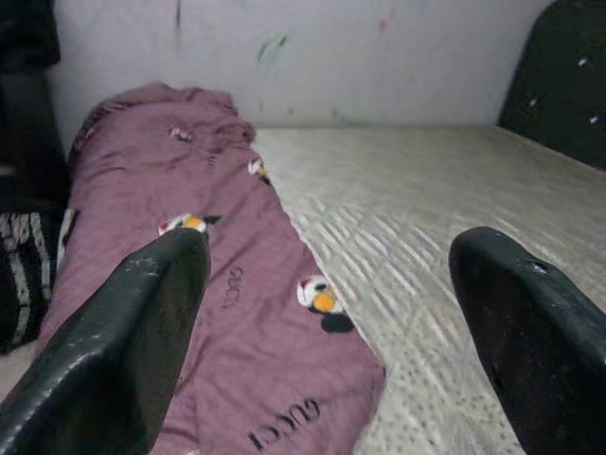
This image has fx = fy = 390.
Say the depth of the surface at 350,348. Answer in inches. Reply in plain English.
Relative to the camera, the surface at 350,348 sits at a depth of 21.9 in.

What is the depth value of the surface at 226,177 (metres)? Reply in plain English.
From the viewpoint of this photo, the surface at 226,177 is 0.965 m away.

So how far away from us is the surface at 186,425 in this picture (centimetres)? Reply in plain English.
The range from the camera to the surface at 186,425 is 43.8 cm.

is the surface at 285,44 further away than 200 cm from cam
no

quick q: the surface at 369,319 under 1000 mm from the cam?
yes

